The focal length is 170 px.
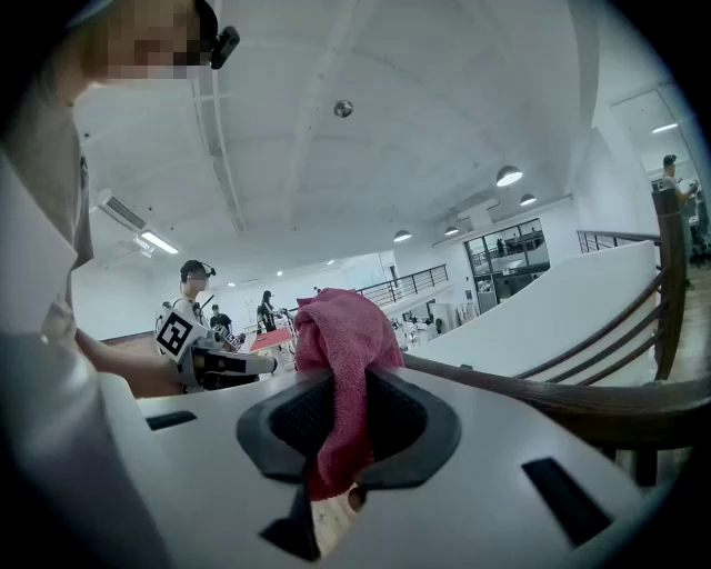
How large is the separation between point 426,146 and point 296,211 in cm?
357.3

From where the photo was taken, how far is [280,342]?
7.168 feet

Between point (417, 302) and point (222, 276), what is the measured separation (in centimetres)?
709.1

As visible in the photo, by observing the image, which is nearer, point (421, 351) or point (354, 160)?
point (421, 351)

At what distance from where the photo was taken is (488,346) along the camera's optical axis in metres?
1.51

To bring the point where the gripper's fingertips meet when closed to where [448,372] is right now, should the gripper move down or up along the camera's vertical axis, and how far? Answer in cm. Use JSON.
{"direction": "down", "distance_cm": 14.3}

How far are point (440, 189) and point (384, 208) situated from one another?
192.4 cm

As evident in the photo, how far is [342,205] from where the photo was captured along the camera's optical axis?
4.61 meters

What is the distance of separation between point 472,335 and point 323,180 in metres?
4.00

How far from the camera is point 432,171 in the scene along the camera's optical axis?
3799 mm

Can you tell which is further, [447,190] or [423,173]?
[447,190]

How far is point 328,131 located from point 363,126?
2.079 feet

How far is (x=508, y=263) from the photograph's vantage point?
5.72 metres

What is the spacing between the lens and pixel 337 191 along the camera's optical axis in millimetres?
3999

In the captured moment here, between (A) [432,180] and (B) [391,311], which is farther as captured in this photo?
(B) [391,311]

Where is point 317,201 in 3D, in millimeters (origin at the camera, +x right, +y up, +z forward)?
(-881, 2098, 4141)

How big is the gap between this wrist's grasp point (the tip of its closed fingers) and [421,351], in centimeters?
285.5

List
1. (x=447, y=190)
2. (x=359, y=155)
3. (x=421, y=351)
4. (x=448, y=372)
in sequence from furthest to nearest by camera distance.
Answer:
(x=447, y=190) → (x=359, y=155) → (x=421, y=351) → (x=448, y=372)

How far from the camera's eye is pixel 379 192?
4431mm

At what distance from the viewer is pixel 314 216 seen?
4.80 m

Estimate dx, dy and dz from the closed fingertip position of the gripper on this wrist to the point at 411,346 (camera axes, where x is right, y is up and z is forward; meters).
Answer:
(2.634, -2.736, 6.721)

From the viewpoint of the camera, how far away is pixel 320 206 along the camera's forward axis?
4.38 m

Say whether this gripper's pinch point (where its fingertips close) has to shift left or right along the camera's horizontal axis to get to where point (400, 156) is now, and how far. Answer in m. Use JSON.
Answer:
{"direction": "right", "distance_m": 1.115}

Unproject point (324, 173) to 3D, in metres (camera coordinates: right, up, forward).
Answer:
(-0.565, 2.358, 3.308)

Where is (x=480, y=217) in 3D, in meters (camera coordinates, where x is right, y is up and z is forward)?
(4.512, 2.250, 4.831)

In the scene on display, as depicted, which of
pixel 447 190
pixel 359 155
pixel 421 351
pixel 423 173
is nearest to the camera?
pixel 421 351

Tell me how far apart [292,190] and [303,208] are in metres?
0.83
